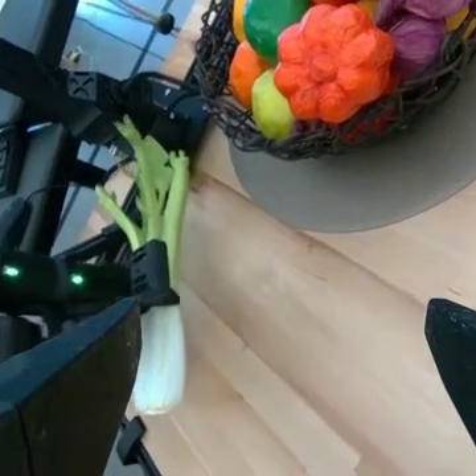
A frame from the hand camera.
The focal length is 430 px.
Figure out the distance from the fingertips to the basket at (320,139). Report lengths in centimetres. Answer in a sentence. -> Measured at the fingertips, my distance to the basket at (320,139) is 25.8 centimetres.
